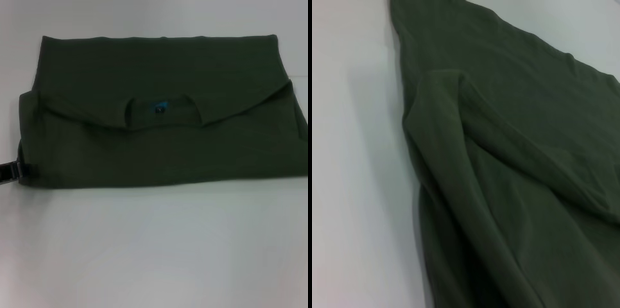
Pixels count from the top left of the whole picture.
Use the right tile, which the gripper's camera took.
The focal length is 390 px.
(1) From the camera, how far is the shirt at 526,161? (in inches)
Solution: I'd say 12.1 inches.
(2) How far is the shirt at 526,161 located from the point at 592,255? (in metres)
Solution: About 0.083 metres, straight-line.
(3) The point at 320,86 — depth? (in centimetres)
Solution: Maybe 24.4 centimetres.
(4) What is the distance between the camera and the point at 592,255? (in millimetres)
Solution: Depth: 282 millimetres.
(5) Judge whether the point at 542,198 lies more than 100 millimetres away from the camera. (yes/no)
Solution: Yes
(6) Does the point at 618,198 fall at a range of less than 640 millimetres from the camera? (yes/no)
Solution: Yes
